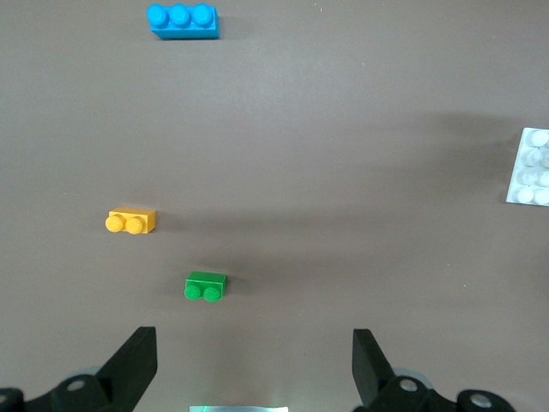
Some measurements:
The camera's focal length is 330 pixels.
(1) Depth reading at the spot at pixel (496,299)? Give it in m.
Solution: 0.61
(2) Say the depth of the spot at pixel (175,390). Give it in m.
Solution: 0.65
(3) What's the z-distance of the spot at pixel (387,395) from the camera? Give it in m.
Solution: 0.10
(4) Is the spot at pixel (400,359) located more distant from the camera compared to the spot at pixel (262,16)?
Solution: yes
